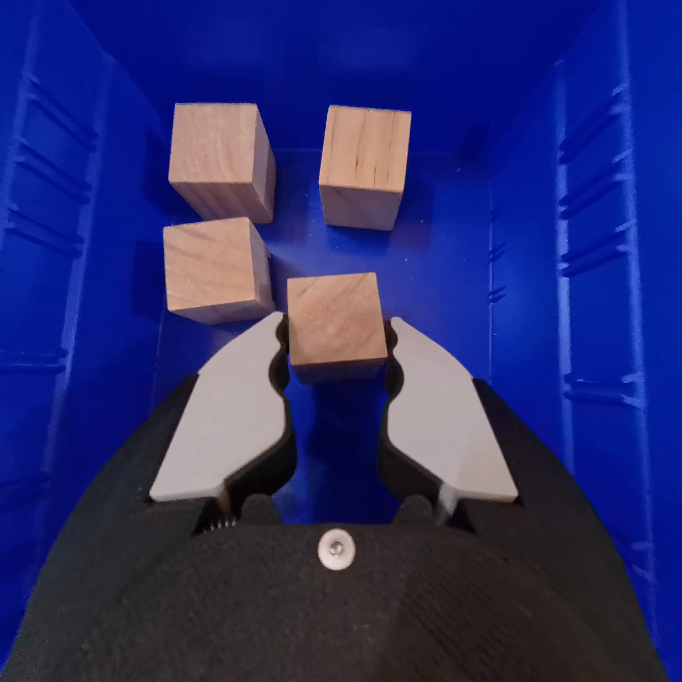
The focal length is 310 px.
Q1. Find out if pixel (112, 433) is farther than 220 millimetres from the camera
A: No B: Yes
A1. A: No

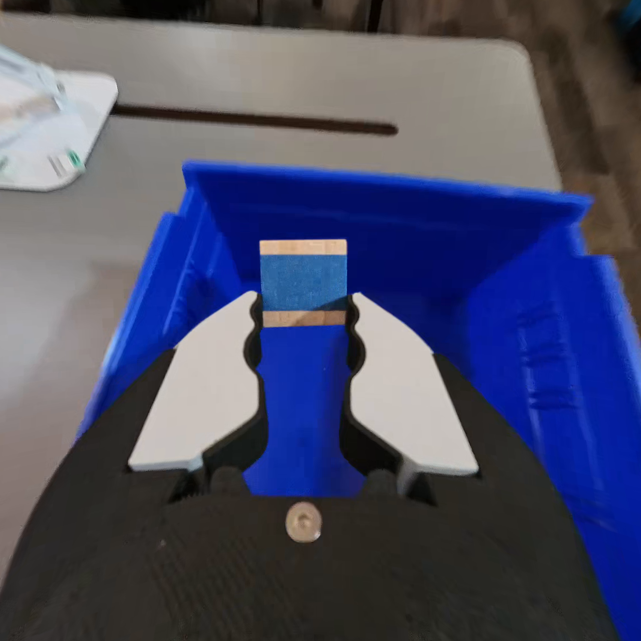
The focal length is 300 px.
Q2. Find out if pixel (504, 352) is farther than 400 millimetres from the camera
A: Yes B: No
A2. B: No

